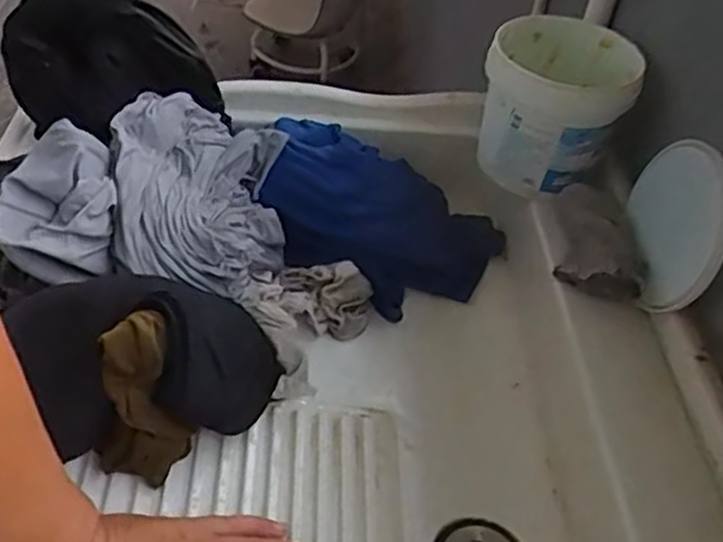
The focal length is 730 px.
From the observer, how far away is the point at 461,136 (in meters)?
0.719

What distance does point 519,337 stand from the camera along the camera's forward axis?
0.633 m

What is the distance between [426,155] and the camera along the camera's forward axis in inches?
28.46

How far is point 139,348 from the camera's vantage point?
1.424 feet

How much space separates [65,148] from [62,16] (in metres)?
0.158

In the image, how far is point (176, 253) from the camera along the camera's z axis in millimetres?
525

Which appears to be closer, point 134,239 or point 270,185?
point 134,239

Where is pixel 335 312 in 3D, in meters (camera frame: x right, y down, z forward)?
(-0.022, 0.035, 0.610)

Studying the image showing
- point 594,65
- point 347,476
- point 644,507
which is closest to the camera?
point 644,507

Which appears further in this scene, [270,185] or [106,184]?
[270,185]

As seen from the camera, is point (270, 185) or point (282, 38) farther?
point (282, 38)

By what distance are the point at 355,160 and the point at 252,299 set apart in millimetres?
155

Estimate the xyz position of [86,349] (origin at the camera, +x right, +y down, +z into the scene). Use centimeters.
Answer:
(-17.1, 4.9, 45.2)

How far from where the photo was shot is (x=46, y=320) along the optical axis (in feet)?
1.484

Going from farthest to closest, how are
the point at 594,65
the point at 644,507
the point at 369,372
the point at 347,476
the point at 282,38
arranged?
the point at 282,38 → the point at 594,65 → the point at 369,372 → the point at 347,476 → the point at 644,507

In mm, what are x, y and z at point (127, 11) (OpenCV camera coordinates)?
(-196, -218, 611)

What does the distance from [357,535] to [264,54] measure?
6.860ft

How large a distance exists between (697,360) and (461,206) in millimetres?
299

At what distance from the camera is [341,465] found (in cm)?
53.5

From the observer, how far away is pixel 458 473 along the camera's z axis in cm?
55.4

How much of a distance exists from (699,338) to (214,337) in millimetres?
336

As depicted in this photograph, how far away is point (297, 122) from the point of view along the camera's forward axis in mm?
664

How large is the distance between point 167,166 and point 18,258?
14.5 cm
